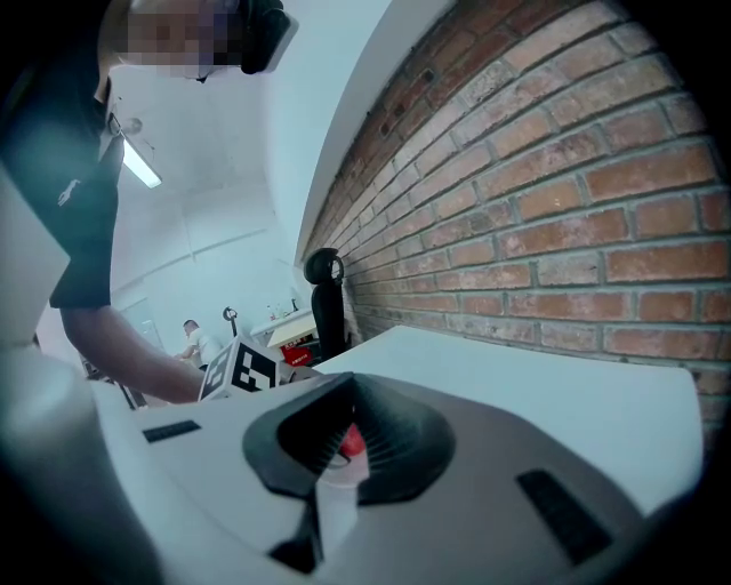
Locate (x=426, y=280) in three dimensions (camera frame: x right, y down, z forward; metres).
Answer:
(0.186, -0.031, 0.478)

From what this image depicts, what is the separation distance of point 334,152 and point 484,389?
2.492 feet

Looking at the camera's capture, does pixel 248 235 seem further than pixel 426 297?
Yes

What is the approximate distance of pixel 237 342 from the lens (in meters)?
0.151

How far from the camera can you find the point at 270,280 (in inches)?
88.21

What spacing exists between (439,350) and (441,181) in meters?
0.409

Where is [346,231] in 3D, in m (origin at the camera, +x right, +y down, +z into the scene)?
(-0.076, -0.296, 0.824)

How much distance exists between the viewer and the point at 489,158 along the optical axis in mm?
220

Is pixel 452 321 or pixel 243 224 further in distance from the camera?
pixel 243 224

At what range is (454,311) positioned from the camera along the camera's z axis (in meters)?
0.424

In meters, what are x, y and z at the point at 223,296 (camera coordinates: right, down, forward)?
(-1.857, 0.070, 1.952)

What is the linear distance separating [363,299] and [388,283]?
0.912ft

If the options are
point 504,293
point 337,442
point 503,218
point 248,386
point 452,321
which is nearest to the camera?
point 337,442

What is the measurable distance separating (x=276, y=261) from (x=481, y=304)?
250.2 cm

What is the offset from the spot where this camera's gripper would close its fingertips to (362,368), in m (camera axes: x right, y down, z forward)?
(0.009, 0.164, 0.355)

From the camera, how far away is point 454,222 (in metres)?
0.342

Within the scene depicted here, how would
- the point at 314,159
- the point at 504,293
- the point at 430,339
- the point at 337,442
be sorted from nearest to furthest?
the point at 337,442
the point at 504,293
the point at 430,339
the point at 314,159

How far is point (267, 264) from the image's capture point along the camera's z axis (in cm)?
224.5

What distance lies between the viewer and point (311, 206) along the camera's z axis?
84.9cm

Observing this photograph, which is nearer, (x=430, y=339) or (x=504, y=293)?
(x=504, y=293)

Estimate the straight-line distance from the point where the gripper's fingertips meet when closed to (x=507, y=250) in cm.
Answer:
34.2

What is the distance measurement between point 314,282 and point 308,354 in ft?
4.865

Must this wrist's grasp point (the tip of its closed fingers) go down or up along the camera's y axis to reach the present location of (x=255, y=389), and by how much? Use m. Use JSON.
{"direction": "down", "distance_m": 0.039}

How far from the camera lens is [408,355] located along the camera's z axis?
447 mm

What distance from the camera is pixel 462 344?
394 millimetres

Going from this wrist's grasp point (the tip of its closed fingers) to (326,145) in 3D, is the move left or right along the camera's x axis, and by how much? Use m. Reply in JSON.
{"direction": "left", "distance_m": 0.106}

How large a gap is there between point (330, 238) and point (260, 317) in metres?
1.735
